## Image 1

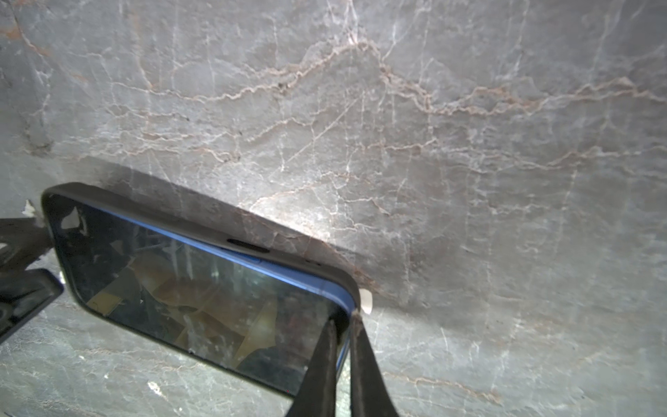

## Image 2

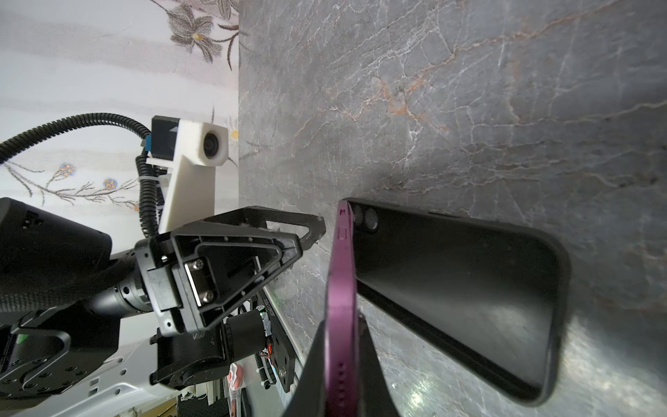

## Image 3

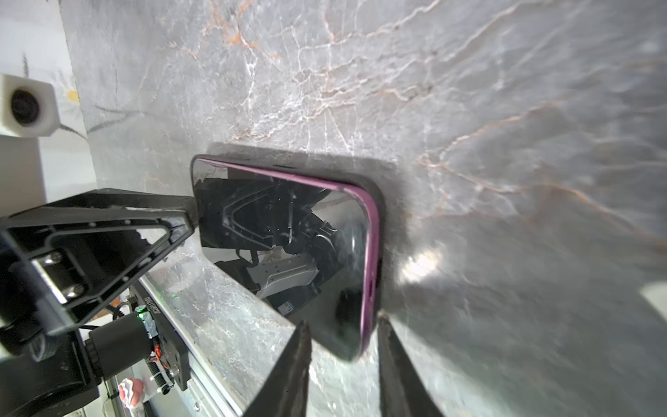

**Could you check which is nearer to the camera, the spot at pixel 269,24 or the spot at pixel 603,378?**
spot at pixel 603,378

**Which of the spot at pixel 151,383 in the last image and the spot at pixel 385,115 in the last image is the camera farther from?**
spot at pixel 151,383 in the last image

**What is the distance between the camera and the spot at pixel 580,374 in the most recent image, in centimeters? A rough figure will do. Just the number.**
7

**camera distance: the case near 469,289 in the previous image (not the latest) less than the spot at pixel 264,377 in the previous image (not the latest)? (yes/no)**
Yes

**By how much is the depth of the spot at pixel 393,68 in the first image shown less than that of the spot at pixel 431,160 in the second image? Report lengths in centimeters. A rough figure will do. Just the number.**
6

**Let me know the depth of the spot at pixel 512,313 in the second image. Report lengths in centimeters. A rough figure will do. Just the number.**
11

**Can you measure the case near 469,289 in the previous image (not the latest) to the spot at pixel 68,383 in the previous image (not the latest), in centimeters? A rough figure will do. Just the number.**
32

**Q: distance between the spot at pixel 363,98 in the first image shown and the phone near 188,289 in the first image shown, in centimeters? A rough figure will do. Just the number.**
11

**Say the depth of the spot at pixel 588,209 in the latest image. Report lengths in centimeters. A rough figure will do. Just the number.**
6

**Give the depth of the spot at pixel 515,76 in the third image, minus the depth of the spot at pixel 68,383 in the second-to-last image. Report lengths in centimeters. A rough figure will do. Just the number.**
-13

